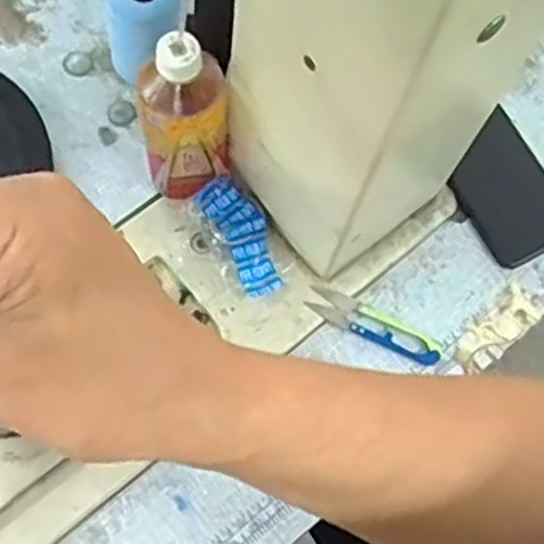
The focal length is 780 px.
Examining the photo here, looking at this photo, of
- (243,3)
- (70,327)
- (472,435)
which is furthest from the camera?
(243,3)

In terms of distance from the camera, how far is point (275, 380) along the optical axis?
25.9 cm

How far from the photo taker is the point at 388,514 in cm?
29.7

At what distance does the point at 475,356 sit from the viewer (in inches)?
26.50

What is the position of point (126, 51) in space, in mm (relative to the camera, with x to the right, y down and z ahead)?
(-126, -190, 663)

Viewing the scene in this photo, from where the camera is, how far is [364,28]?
1.277ft

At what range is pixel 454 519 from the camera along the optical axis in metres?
0.303

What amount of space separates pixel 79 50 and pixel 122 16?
0.121m

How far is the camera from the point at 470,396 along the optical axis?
0.996 ft

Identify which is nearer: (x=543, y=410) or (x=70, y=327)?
(x=70, y=327)

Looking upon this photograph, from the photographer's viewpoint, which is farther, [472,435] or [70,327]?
[472,435]

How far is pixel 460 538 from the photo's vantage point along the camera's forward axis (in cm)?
31.0

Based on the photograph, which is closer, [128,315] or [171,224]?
[128,315]

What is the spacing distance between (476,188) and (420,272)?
0.318 ft

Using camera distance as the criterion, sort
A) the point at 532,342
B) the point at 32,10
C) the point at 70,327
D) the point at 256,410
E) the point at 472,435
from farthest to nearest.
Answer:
the point at 532,342
the point at 32,10
the point at 472,435
the point at 256,410
the point at 70,327

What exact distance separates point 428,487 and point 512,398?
51mm

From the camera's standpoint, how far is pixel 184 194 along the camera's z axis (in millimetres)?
679

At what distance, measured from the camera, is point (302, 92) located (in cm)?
48.4

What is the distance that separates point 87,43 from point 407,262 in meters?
0.368

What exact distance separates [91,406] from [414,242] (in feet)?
1.691

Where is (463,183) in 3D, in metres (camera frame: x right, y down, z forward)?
(0.175, -0.081, 0.714)

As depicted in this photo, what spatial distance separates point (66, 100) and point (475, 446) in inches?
21.65

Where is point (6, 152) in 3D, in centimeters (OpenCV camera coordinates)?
(-22.7, -10.2, 65.7)
